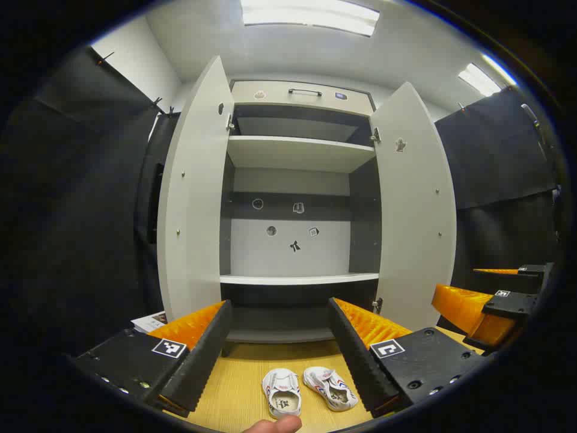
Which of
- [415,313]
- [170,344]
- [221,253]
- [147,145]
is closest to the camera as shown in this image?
[170,344]

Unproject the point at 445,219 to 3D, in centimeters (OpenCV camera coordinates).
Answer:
(30.0, 0.4, 27.7)

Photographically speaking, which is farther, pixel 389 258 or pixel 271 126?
pixel 271 126

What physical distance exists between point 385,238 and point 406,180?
7.52 inches

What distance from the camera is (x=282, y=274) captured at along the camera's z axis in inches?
29.52

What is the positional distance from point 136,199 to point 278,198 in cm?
74.8

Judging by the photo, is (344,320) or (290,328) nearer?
(344,320)

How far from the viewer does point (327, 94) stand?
55.7cm

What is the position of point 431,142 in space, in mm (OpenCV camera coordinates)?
(304, -178, 294)

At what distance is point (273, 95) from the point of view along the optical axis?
53.9 centimetres

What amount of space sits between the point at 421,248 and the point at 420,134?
0.294 m

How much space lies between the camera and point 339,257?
2.542 feet

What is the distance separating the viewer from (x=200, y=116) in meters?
0.289

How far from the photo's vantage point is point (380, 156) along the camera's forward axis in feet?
1.712

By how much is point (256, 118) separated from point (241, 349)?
3.082 feet

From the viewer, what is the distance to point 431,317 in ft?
0.843

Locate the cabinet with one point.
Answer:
(296, 180)

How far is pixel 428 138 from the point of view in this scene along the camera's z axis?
30.2 centimetres
